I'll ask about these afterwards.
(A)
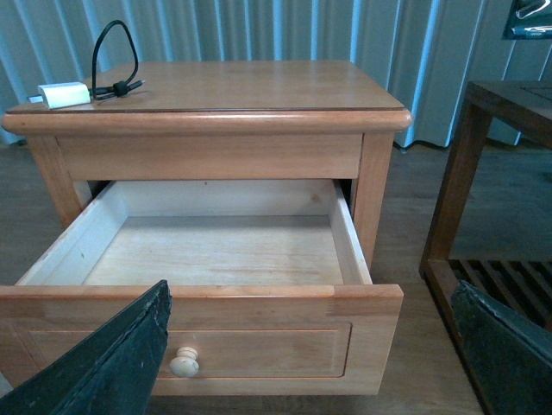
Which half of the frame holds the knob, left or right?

left

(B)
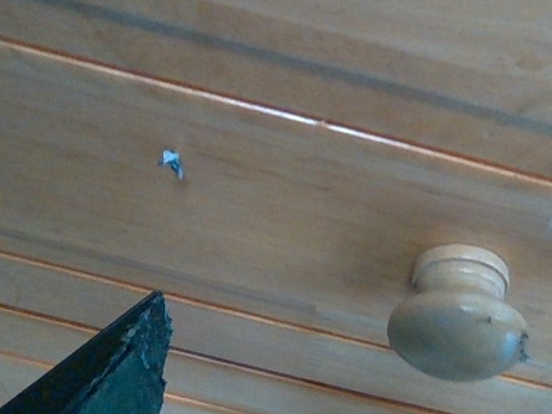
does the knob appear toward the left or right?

right

